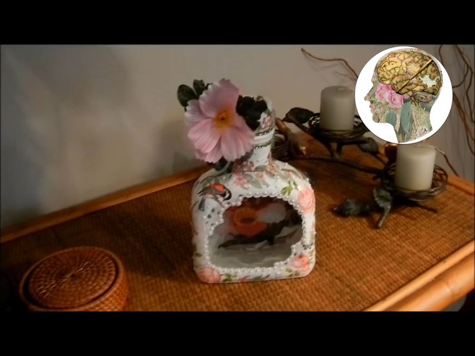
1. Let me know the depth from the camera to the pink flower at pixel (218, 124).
31.9in
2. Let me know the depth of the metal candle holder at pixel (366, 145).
39.5in
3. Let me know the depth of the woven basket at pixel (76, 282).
34.1in
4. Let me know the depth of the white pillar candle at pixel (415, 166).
40.5in
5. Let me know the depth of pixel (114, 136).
41.3in
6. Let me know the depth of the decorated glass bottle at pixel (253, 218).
36.2in
